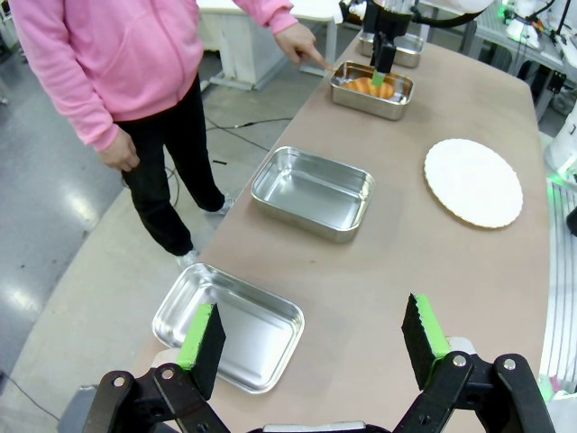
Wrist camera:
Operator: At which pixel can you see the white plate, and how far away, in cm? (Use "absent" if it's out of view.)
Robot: (x=474, y=182), 57.9 cm
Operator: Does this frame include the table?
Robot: Yes.
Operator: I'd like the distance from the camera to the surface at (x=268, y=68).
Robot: 222.9 cm.
